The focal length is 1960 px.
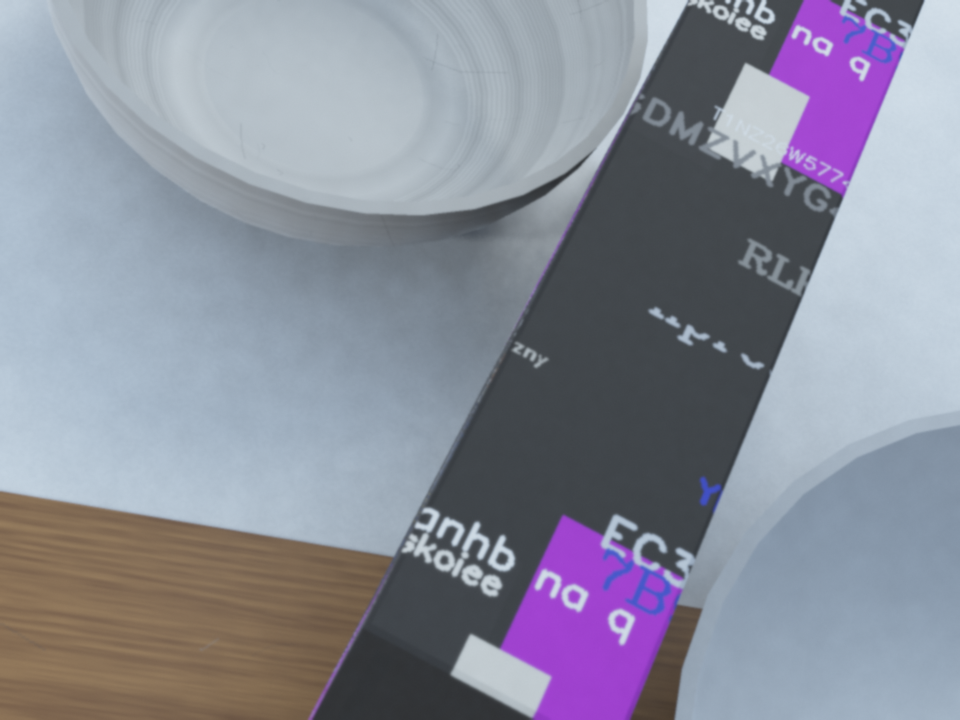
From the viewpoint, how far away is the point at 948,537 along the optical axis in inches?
15.51

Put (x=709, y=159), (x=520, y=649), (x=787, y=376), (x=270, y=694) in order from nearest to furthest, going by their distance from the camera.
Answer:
(x=520, y=649) < (x=709, y=159) < (x=270, y=694) < (x=787, y=376)

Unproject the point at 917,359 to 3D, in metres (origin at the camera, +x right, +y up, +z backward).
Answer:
(0.099, 0.000, -0.442)

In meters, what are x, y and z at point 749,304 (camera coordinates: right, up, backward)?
(0.043, 0.009, -0.315)

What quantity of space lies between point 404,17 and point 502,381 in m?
0.174

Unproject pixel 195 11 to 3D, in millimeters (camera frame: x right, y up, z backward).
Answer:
(-63, 77, -432)

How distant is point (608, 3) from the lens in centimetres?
42.4

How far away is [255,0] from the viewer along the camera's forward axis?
0.439 metres

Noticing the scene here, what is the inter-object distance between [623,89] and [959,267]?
108 mm

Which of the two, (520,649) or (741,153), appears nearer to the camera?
(520,649)

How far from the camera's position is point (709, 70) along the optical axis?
1.115 feet

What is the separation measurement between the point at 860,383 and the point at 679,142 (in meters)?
0.124

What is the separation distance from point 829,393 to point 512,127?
9.1 cm

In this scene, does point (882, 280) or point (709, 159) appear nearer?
point (709, 159)

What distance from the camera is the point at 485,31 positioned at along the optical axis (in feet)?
1.458

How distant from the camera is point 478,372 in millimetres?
408

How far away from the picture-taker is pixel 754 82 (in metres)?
0.341

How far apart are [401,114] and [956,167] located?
0.141 m

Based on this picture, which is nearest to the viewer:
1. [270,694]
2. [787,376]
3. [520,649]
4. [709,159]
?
[520,649]

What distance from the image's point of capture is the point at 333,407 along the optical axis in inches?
15.53

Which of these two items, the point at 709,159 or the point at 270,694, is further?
the point at 270,694

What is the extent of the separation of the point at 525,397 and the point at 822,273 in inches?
6.74

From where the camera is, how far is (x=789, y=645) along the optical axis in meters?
0.374
